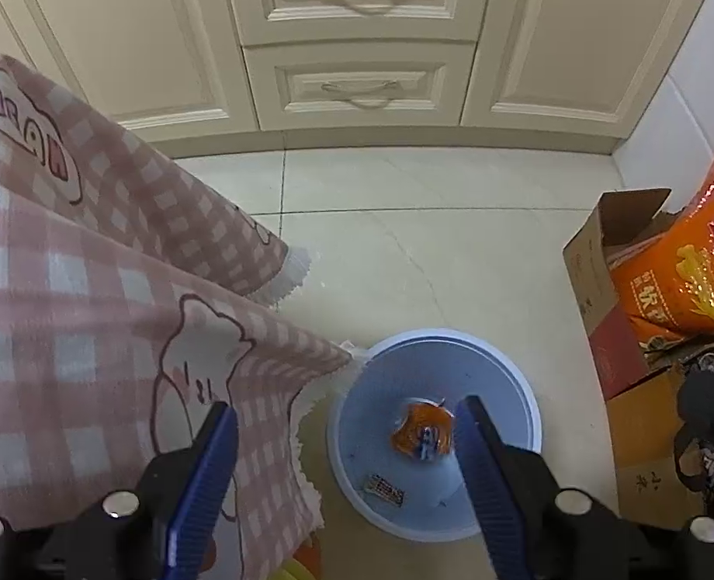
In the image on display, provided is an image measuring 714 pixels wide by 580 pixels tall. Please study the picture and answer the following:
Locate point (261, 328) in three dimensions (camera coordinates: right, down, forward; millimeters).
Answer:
(-41, 16, 202)

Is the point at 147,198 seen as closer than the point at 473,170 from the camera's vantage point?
Yes

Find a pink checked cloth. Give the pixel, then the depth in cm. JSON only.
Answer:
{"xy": [29, 314], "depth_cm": 9.8}

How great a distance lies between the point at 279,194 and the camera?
37.41 inches

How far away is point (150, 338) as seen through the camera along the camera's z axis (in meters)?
0.13

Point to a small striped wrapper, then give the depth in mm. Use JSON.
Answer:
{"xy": [386, 487], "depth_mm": 682}

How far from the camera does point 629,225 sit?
2.642 ft

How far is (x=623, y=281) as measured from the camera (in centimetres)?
72.7

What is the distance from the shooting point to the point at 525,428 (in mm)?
520

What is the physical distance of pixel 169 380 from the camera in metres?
0.14

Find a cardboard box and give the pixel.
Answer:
[611,265]

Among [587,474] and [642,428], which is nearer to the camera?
[642,428]

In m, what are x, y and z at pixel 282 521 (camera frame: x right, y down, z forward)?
(-0.037, 0.116, 0.217)

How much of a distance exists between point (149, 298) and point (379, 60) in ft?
2.47

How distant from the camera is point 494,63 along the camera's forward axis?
767mm

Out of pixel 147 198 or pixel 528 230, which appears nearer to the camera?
pixel 147 198

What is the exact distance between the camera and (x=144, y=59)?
2.346 feet

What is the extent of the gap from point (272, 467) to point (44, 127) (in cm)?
19.7

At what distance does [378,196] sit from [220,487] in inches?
34.80

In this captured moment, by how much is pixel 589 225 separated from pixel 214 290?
0.74m

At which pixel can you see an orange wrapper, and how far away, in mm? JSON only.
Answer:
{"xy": [421, 429], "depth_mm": 715}

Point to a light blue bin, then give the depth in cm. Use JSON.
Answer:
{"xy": [495, 369], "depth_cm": 55.7}
